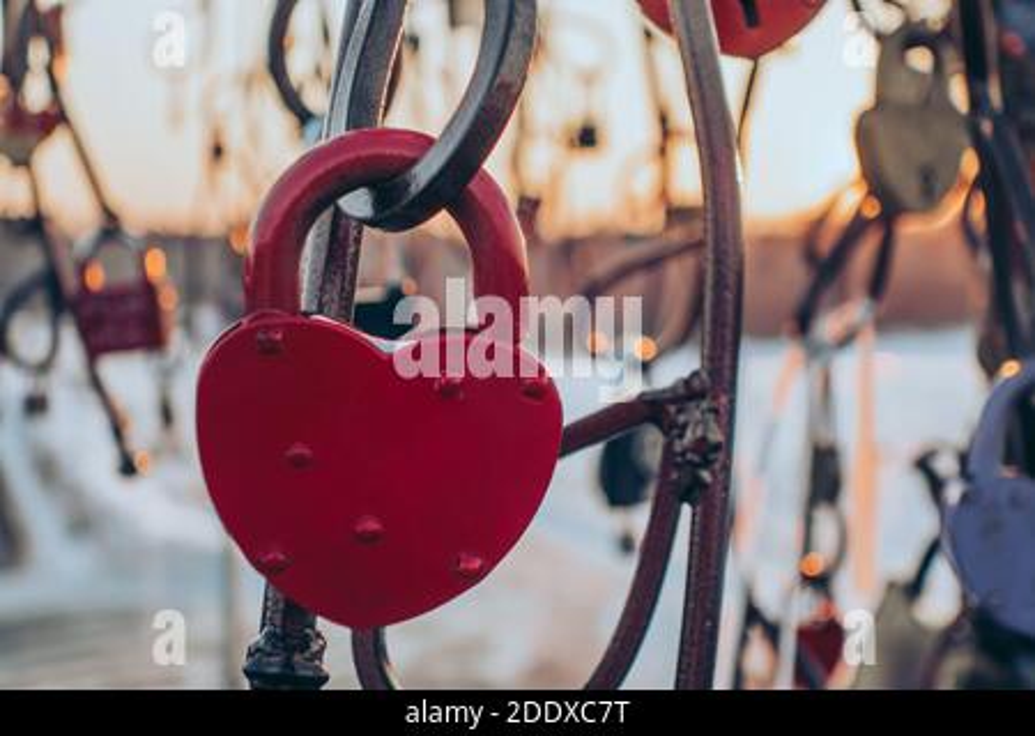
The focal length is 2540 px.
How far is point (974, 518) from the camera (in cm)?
83.4
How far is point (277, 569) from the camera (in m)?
0.60
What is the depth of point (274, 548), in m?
0.60
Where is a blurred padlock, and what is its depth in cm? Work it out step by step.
Position in the image: (911, 125)
Endpoints: (909, 212), (916, 24)
Span in pixels = sqrt((916 - 909)**2 + (212 - 24)**2) = 188 px
True span ~ 7.8 cm
Depth = focal length * true span / span in pixels = 2540 * 7.8 / 188 = 105.4 cm
